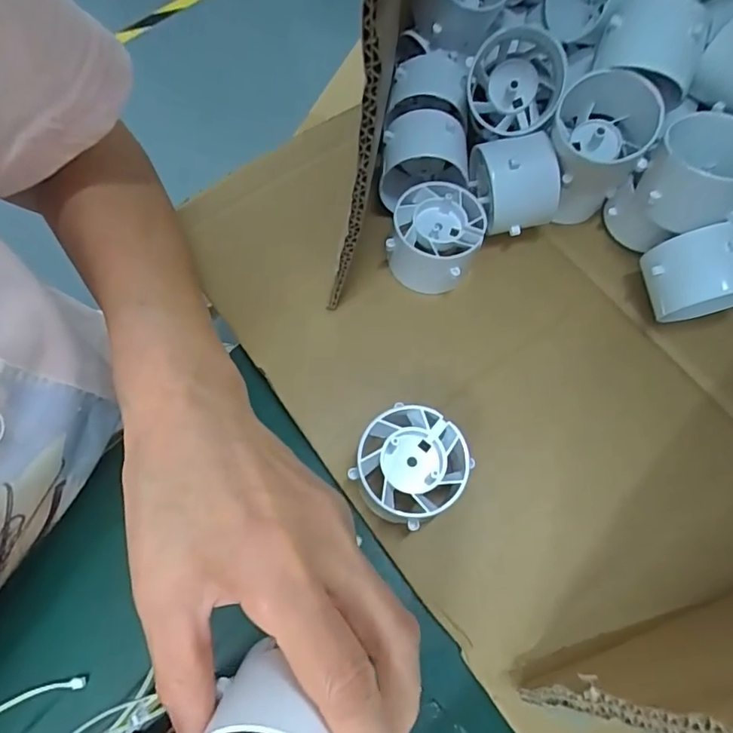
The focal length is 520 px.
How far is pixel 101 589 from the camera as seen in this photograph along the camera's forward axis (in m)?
0.247

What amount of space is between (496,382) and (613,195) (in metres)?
0.130

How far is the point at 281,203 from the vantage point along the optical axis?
1.086 ft

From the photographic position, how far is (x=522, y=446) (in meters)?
0.267

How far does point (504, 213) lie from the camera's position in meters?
0.279

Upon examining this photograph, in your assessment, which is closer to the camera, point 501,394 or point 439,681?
point 439,681

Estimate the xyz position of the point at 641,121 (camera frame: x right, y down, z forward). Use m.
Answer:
(0.146, -0.130, 0.276)

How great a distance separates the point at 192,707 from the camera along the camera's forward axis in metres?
0.154

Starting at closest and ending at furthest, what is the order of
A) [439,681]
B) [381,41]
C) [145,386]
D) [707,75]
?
[381,41] < [145,386] < [439,681] < [707,75]

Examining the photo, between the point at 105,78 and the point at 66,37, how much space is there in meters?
0.017

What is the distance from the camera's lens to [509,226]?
0.935 feet

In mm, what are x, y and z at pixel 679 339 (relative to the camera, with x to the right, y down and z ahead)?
(174, -15, 289)

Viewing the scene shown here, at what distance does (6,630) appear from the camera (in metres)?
0.239

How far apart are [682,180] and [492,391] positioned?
13.2 cm

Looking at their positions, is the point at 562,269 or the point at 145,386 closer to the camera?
the point at 145,386

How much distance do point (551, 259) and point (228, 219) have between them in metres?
0.198

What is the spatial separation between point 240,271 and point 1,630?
227 millimetres

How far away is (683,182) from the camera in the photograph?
0.791ft

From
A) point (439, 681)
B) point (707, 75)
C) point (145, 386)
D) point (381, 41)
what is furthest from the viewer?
point (707, 75)

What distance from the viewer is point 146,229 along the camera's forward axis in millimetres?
249

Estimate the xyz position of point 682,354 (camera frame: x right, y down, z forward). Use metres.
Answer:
(0.173, -0.007, 0.285)

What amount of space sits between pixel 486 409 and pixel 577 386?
0.165ft
